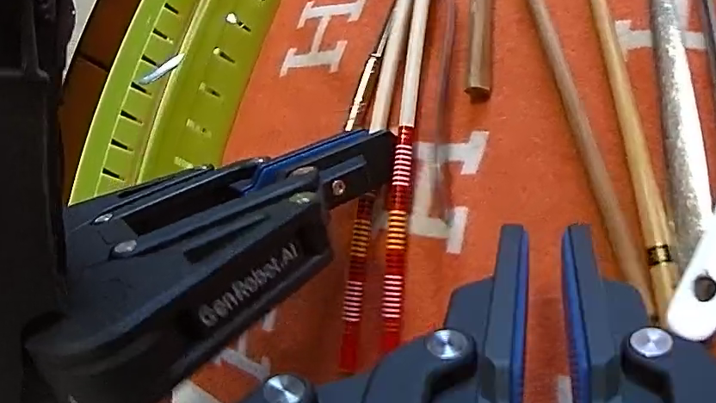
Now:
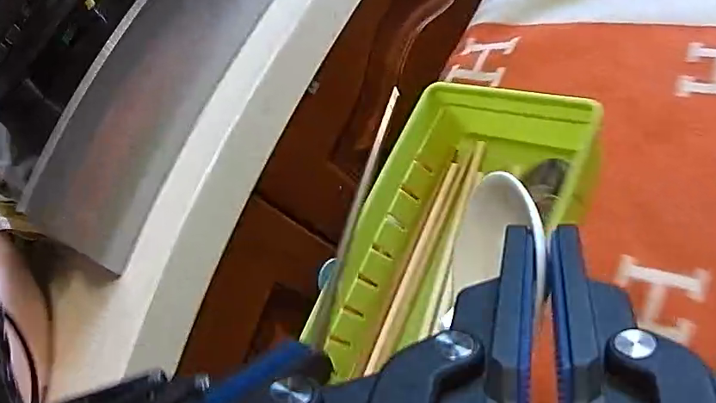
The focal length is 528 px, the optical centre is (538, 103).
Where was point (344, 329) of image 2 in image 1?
[124, 134]
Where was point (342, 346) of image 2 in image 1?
[123, 150]
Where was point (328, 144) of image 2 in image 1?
hidden
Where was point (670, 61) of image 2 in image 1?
out of view
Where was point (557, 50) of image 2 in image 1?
out of view
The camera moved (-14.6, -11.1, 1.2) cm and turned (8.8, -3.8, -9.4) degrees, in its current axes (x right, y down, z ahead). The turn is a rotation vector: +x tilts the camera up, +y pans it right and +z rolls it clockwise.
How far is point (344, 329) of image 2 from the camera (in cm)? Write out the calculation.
In image 1: (124, 134)
Lens distortion: too large to triangulate
Estimated depth ~ 26.9 cm
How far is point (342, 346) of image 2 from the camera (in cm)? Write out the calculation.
In image 1: (123, 150)
Lens distortion: too large to triangulate
Estimated depth ~ 26.6 cm
